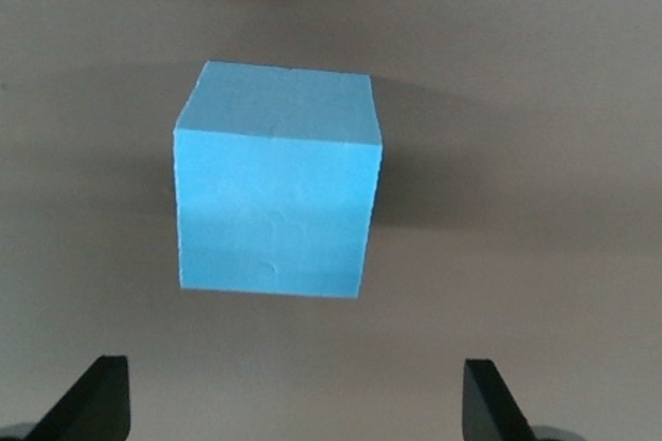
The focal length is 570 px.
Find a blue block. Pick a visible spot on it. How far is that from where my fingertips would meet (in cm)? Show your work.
Where the fingertips would meet: at (298, 370), depth ≈ 16.4 cm
Blue block: at (276, 145), depth ≈ 17.0 cm
Ahead = object depth - fingertip depth = 17.0 - 16.4 = 0.6 cm
Right of the fingertips ≈ -0.7 cm
Down from the fingertips ≈ -6.5 cm
Distance = √(ahead² + right² + down²) = √(0.6² + (-0.7)² + (-6.5)²) = 6.6 cm
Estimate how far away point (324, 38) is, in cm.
21.9
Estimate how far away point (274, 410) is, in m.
0.320
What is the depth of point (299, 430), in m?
0.329
